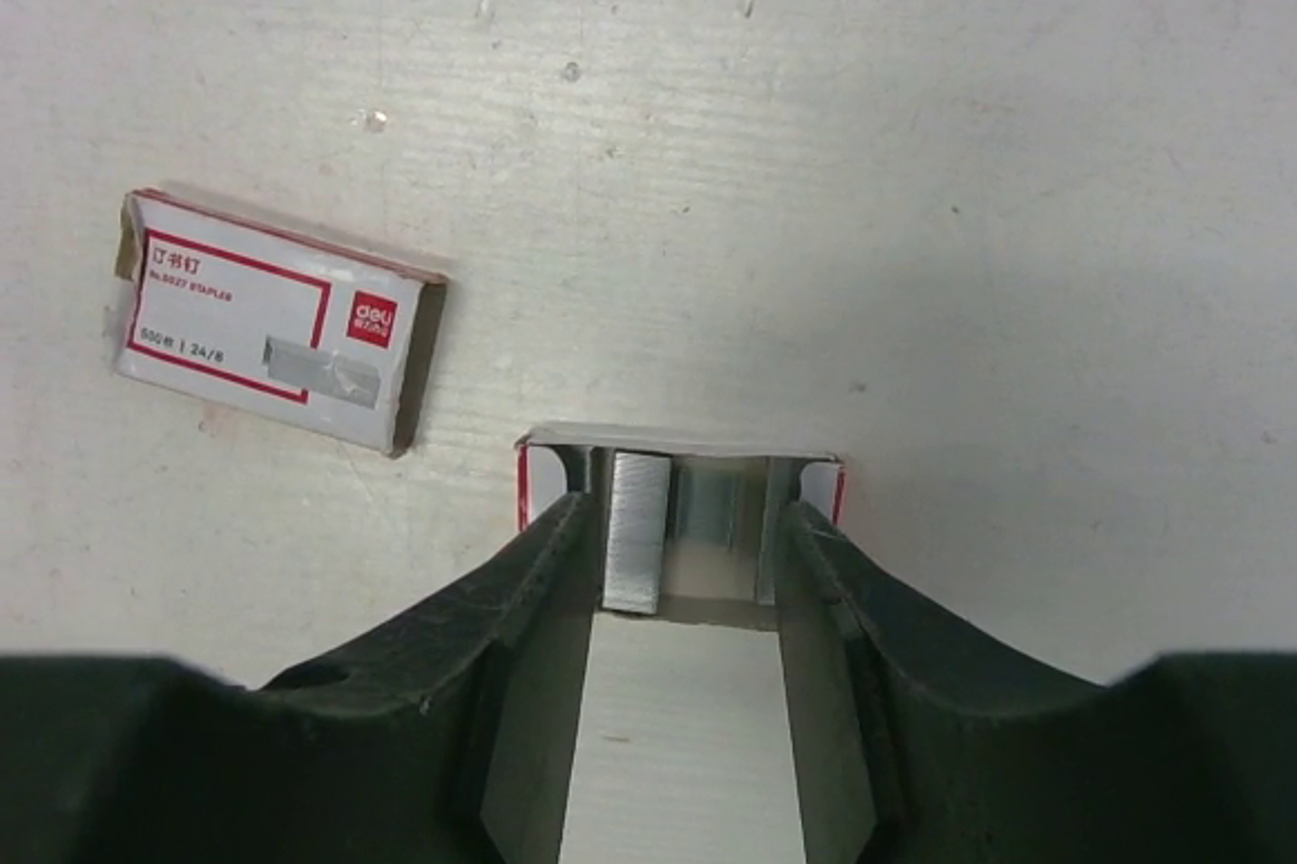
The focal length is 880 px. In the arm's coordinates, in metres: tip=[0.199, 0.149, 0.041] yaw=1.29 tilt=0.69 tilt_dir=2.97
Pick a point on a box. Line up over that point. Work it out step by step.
Box: at (246, 313)
Spot straight below the gripper: (701, 462)
Error right in the image ≈ -0.094 m
Error up in the image ≈ 0.031 m
Image right, in the arm's axes = (cos(yaw), sin(yaw)) = (cos(1.29), sin(1.29)) = (0.277, 0.961)
Image up, in the arm's axes = (-sin(yaw), cos(yaw)) = (-0.961, 0.277)
Move = error right · image right + error up · image up = -0.094 · (0.277, 0.961) + 0.031 · (-0.961, 0.277) = (-0.056, -0.082) m
Target = tip + move = (0.199, 0.149) + (-0.056, -0.082) = (0.143, 0.067) m
Length of the move = √((-0.056)² + (-0.082)²) = 0.099 m
Lined up before moving (within 0.02 m)? 0.099 ≥ 0.02, so no
